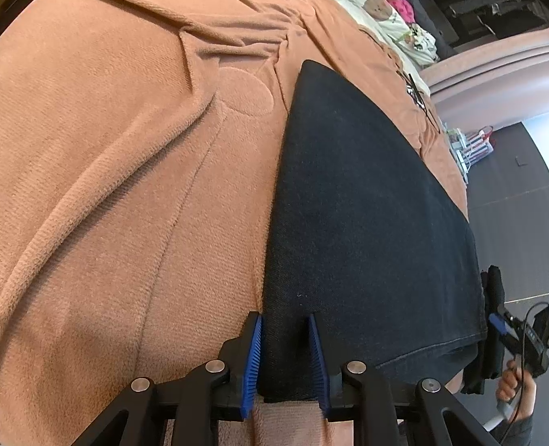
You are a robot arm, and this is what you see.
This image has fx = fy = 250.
Input: 6 centimetres: is point x=129, y=140 farther than that from the camera?
Output: Yes
Input: hey which is further back, point x=411, y=126 or point x=253, y=230
Reply in plain English.
Output: Probably point x=411, y=126.
Input: What distance is point x=134, y=253 from the camera at? Round it. Reply in plain English.
Output: Roughly 9 centimetres.
Input: If I'm looking through this camera, how far away is point x=126, y=358? Round it. Reply in plain English.
Output: Close to 7 centimetres.
Input: Point x=392, y=338 — depth? Round it. Reply in plain English.
Output: 14 centimetres or so.
